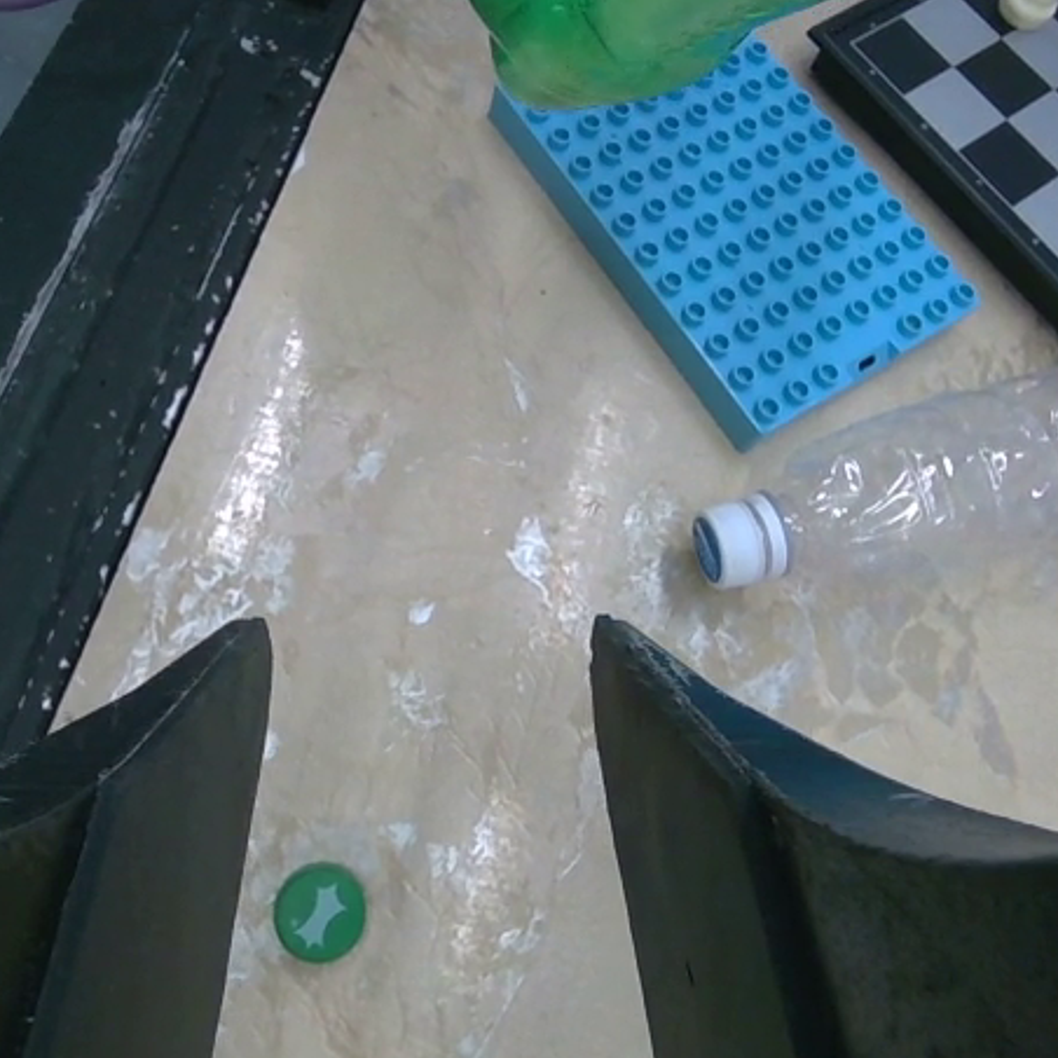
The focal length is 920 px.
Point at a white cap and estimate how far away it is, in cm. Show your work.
Position in the image: (738, 534)
Edge pixels: (695, 553), (784, 531)
Size in pixels = √((784 - 695)² + (553 - 531)²) = 92 px
True size ≈ 3.1 cm
Distance = focal length × true size / size in pixels = 920 × 3.1 / 92 = 31.0 cm
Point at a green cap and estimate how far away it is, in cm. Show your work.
Position in the image: (321, 902)
Edge pixels: (275, 912), (366, 912)
Size in pixels = 366 - 275 = 91 px
True size ≈ 2.8 cm
Distance = focal length × true size / size in pixels = 920 × 2.8 / 91 = 28.3 cm
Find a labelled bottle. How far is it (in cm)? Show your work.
Position in the image: (1035, 459)
Edge pixels: (919, 403), (960, 562)
Size in pixels = √((960 - 919)² + (562 - 403)²) = 164 px
True size ≈ 6.0 cm
Distance = focal length × true size / size in pixels = 920 × 6.0 / 164 = 33.7 cm
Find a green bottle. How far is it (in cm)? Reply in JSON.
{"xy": [593, 31], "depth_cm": 14.0}
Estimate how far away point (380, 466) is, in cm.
34.9
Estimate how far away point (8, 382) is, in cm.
33.4
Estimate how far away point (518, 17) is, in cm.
14.7
